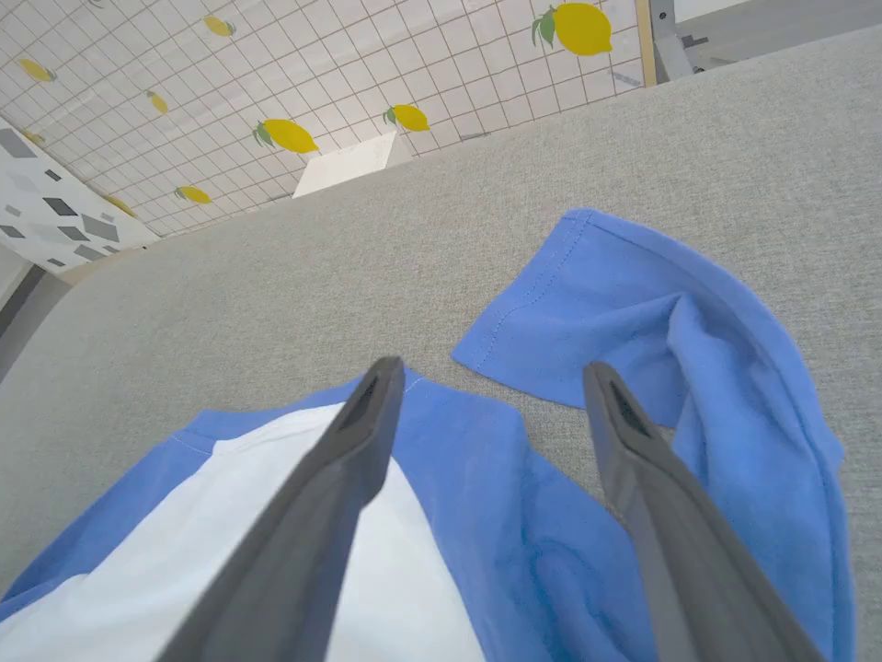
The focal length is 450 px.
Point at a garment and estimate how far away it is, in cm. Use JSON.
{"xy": [617, 300], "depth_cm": 20.1}
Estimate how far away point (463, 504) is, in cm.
17.2
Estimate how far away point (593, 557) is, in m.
0.155
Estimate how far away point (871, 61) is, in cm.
24.5
